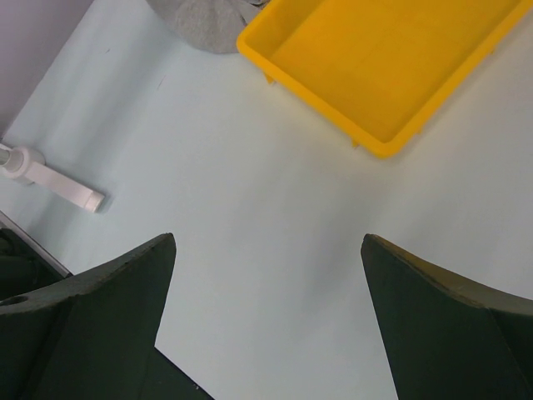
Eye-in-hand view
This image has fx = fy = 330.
<question>Looking at this photo, what's the depth of the tray at (x=391, y=58)? Tell me briefly.</question>
<answer>From the lens, the tray at (x=391, y=58) is about 41.5 centimetres away.</answer>
<question>can u tell if the tray at (x=391, y=58) is left or right of gripper
Tell me briefly.</question>
<answer>Relative to my fingers, the tray at (x=391, y=58) is on my right.</answer>
